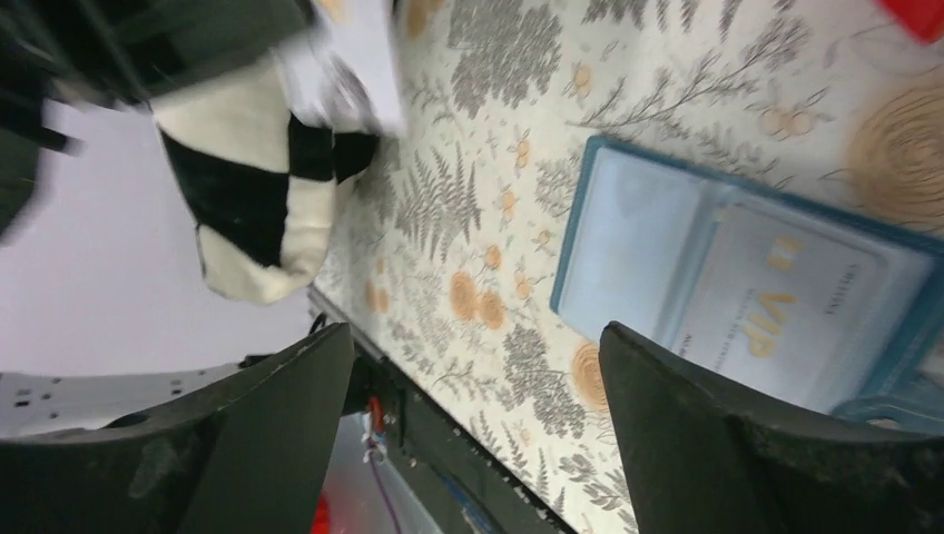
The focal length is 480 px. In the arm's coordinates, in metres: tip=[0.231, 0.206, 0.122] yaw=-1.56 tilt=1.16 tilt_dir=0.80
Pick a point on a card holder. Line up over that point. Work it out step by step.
Card holder: pixel (640, 239)
Going straight down, the gripper lands at: (687, 291)
Offset right in the picture ≈ -0.025 m
Offset up in the picture ≈ 0.020 m
Picture right, in the arm's axes = (cos(yaw), sin(yaw)) = (cos(-1.56), sin(-1.56)) = (0.011, -1.000)
Picture up, in the arm's axes = (-sin(yaw), cos(yaw)) = (1.000, 0.011)
Move = offset right * picture right + offset up * picture up = -0.025 * (0.011, -1.000) + 0.020 * (1.000, 0.011) = (0.020, 0.025) m
New position = tip + move = (0.231, 0.206) + (0.020, 0.025) = (0.251, 0.231) m
Distance to move = sqrt(0.020^2 + 0.025^2) = 0.032 m
Lined up before the move (within 0.02 m)? 0.032 >= 0.02, so no
